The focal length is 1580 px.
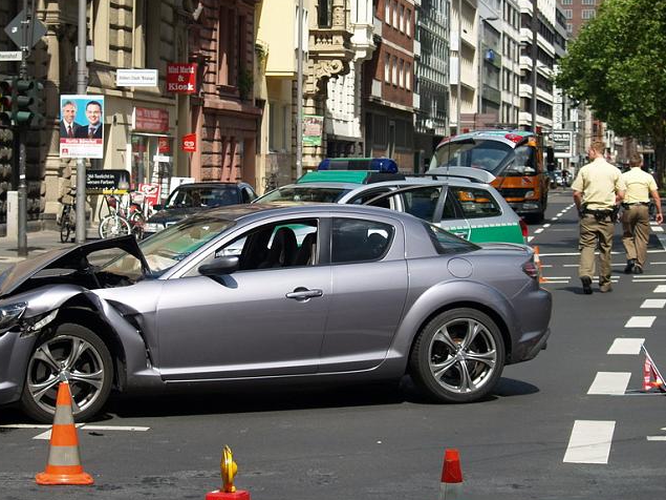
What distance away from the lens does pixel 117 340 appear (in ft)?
32.6

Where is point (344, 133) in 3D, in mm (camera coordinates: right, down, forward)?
(549, -5520, 75127)

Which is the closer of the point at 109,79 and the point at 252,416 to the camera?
the point at 252,416

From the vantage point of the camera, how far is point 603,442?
9.42 m

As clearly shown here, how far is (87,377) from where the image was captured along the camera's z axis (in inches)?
391

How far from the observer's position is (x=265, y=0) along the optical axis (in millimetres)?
60217

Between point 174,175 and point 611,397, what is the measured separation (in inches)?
1483

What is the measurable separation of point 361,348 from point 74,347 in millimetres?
1948

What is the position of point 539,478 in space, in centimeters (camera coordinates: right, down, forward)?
(108, 119, 828)

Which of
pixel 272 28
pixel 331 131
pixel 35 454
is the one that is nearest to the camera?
pixel 35 454

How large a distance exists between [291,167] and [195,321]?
168ft

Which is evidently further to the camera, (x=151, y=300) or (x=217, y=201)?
(x=217, y=201)

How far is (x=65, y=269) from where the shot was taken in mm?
10424

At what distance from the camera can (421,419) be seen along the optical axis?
1033cm

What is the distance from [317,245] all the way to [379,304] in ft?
1.91

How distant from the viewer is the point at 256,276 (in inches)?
410

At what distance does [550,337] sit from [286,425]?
5.90 metres

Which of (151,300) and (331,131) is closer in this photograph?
(151,300)

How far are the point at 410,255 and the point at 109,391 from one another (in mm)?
2329

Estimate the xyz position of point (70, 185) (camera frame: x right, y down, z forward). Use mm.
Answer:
(-6268, -1542, 37577)

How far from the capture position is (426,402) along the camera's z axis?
436 inches

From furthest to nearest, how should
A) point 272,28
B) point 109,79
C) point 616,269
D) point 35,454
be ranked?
1. point 272,28
2. point 109,79
3. point 616,269
4. point 35,454

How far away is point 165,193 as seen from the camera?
40529 millimetres
